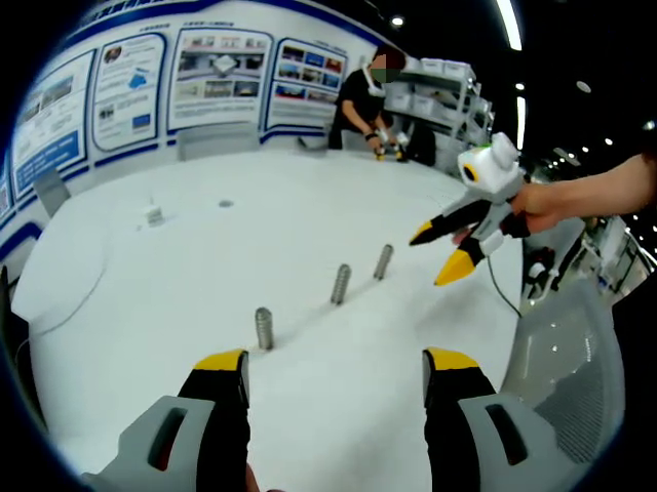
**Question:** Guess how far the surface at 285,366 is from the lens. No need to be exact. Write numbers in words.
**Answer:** Nineteen centimetres

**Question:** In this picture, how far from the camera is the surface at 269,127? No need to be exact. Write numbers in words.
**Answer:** One hundred ninety-seven centimetres

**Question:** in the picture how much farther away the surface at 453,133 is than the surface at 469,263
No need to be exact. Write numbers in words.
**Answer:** One hundred fifty centimetres

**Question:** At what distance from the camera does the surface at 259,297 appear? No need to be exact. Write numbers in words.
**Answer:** Twenty-five centimetres

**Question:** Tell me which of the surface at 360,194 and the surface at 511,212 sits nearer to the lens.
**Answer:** The surface at 511,212

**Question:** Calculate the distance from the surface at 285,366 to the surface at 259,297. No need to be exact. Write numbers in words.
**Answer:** Ten centimetres

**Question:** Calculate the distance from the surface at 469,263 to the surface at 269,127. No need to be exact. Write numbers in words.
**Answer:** Two hundred thirty-five centimetres

